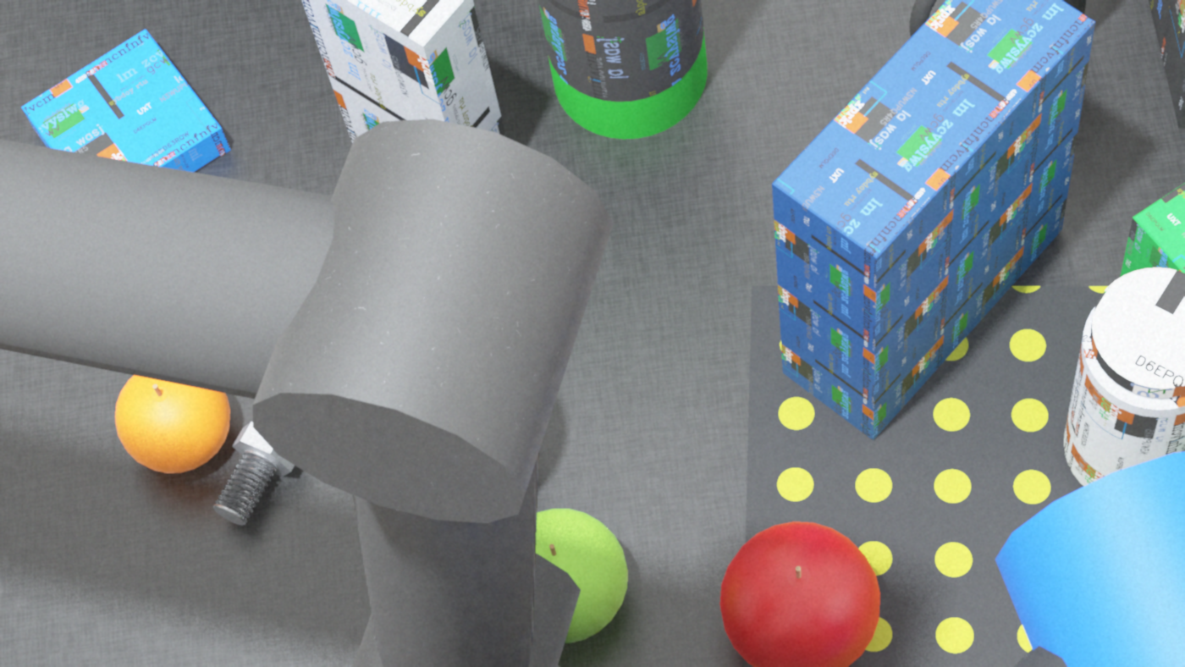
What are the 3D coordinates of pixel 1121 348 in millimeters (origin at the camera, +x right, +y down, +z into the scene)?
(245, 7, 1149)

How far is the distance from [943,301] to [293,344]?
588mm

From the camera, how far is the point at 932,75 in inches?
45.37

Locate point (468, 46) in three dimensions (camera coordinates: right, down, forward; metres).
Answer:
(-0.063, -0.146, 1.261)

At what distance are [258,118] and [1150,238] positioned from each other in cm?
51.3

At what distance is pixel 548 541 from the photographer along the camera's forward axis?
1224 millimetres

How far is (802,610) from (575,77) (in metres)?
0.335

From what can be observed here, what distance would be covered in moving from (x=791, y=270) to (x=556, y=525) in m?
0.172

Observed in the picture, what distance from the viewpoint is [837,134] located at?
1.143m

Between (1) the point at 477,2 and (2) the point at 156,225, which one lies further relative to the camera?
(1) the point at 477,2

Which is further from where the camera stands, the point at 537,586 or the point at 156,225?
the point at 537,586

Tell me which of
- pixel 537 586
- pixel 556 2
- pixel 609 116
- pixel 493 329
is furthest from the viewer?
pixel 609 116

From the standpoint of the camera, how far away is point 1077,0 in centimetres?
133.8

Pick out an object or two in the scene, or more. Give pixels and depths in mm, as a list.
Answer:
- box (927, 200): 1124 mm

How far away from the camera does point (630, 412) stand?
1318 millimetres

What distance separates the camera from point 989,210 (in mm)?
1209

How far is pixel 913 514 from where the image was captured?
1.277m

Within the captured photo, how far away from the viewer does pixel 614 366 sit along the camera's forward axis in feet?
4.366
